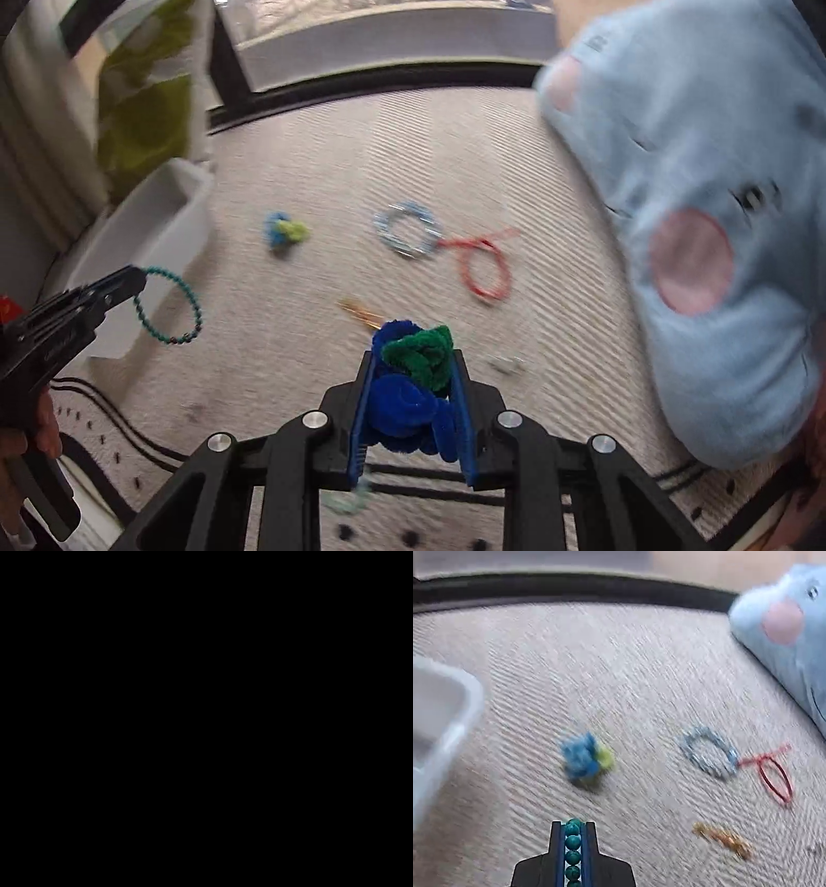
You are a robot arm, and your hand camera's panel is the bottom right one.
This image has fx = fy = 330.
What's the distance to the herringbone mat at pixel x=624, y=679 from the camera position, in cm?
roughly 39.2 cm

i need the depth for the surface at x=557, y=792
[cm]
roughly 26.5 cm

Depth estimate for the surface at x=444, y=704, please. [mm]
roughly 246 mm

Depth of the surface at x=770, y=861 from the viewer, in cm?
roughly 26.0 cm

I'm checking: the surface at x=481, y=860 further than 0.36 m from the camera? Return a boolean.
false

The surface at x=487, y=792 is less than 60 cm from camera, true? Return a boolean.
true

